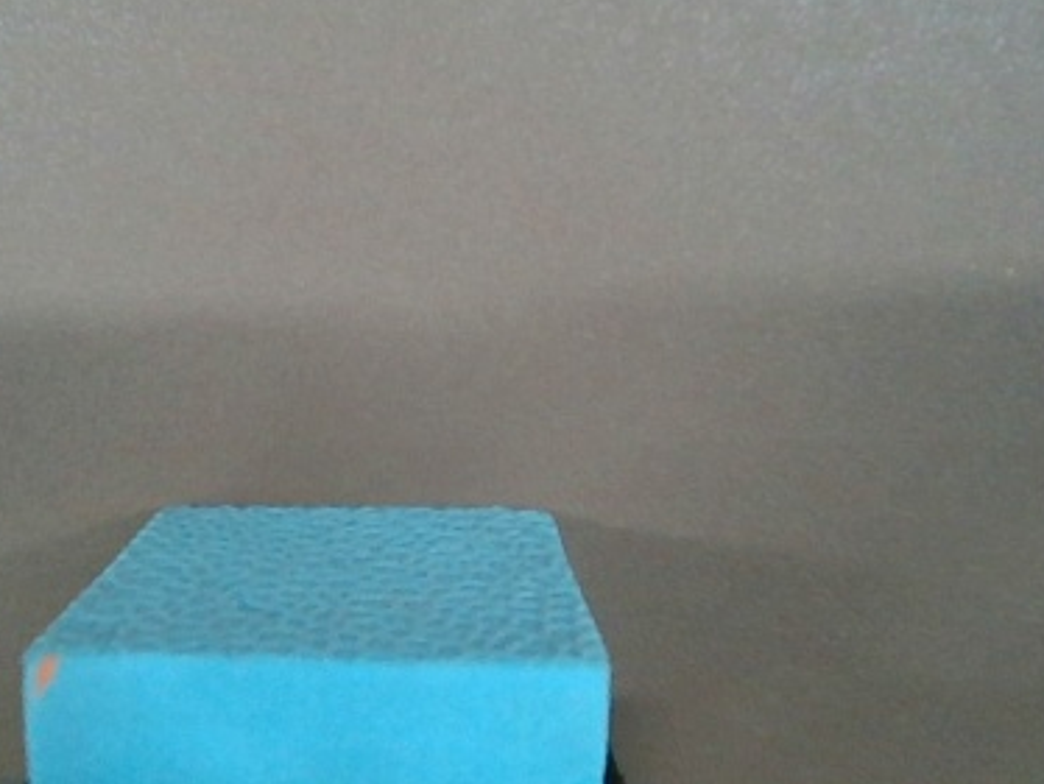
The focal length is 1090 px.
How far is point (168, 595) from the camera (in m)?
0.124
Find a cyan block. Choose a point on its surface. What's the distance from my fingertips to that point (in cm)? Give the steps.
Where the fingertips would meet: pixel (345, 761), depth ≈ 16.4 cm
Cyan block: pixel (333, 676), depth ≈ 10.7 cm
Forward = object depth − fingertip depth = 10.7 − 16.4 = -5.7 cm
Right of the fingertips ≈ 0.2 cm
Down from the fingertips ≈ -3.0 cm
Distance = √(forward² + right² + down²) = √((-5.7)² + 0.2² + (-3.0)²) = 6.4 cm
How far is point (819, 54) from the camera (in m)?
0.147
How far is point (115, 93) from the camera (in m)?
0.152
